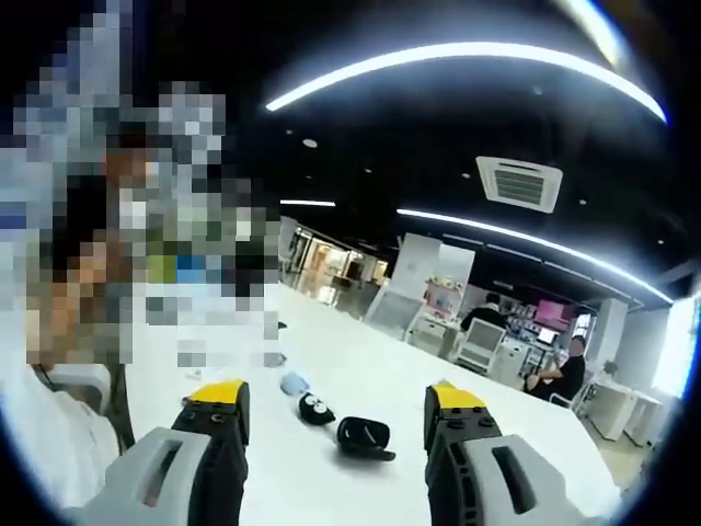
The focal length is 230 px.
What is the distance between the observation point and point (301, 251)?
198.11 inches

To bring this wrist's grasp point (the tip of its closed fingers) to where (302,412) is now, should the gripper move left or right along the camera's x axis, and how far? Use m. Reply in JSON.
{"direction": "left", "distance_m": 0.079}

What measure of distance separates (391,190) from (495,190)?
1.876 metres

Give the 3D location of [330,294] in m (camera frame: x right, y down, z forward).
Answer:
(-0.233, 0.362, 4.990)

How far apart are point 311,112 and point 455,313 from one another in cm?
372.5

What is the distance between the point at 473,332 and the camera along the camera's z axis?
2.262 metres

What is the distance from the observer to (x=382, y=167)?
2987 mm

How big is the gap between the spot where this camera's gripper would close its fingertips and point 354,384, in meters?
0.485

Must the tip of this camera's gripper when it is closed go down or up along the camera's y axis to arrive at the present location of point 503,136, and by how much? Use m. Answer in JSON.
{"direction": "up", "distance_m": 1.322}

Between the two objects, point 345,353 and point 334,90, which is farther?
point 334,90

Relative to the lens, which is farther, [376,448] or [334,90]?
[334,90]

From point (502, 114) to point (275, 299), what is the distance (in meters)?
2.202

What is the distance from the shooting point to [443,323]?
2.924 metres

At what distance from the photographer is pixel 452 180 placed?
8.464 feet

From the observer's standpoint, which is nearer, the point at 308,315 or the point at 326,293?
the point at 308,315

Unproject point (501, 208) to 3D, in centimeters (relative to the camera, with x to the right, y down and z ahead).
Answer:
(230.3, -99.0, 264.7)

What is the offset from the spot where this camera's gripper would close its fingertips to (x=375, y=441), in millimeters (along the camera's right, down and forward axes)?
(44, 211, 178)

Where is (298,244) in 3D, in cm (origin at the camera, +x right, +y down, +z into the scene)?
(-94.1, -71.9, 503.5)

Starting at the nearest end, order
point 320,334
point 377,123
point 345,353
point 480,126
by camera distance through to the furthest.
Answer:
point 345,353
point 320,334
point 480,126
point 377,123

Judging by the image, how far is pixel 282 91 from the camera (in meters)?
1.886

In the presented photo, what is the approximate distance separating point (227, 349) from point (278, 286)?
116.7 centimetres

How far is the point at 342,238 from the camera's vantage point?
5023mm

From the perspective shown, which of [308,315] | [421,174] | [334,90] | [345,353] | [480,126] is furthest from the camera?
[421,174]

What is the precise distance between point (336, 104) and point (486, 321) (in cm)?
290.4

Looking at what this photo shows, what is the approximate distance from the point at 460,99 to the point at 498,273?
14.522 ft

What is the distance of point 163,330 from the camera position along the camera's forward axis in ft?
1.418

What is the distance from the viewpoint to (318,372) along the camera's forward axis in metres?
0.563
